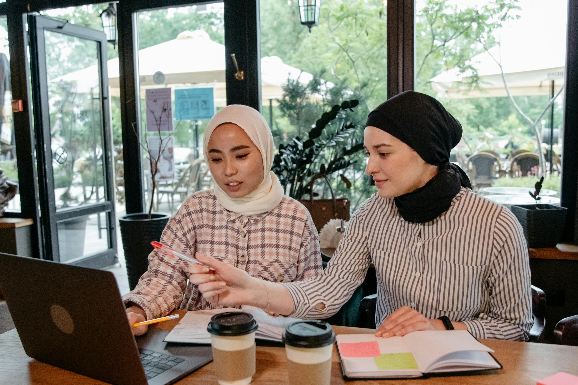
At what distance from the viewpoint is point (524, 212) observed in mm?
2898

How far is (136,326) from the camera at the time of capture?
1.26m

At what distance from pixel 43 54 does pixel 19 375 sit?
3914 mm

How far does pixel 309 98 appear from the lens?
12.1ft

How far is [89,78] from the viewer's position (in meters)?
4.77

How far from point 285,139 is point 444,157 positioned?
2.32 metres

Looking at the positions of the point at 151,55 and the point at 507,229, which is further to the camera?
the point at 151,55

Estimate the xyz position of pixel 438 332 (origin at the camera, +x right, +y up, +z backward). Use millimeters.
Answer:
(334, -313, -1160)

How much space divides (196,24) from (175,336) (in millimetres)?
3152

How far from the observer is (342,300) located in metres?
1.56

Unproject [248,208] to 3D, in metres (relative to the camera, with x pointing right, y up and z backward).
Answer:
(-0.14, -0.06, -1.78)

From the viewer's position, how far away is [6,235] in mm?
4300

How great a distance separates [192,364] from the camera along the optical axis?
1.09 m

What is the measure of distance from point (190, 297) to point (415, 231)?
2.61 ft

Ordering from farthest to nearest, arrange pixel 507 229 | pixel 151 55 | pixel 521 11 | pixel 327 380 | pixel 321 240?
pixel 151 55, pixel 521 11, pixel 321 240, pixel 507 229, pixel 327 380

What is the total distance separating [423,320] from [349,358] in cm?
25

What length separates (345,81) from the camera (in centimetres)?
357

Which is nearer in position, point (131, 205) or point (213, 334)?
point (213, 334)

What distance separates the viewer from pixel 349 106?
3.17 metres

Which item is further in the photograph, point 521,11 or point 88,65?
point 88,65

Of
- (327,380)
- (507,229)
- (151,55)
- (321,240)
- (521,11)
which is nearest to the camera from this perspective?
(327,380)

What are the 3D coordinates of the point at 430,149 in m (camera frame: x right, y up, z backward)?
(0.39, 0.12, -1.45)

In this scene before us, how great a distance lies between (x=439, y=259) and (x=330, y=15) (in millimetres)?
2510
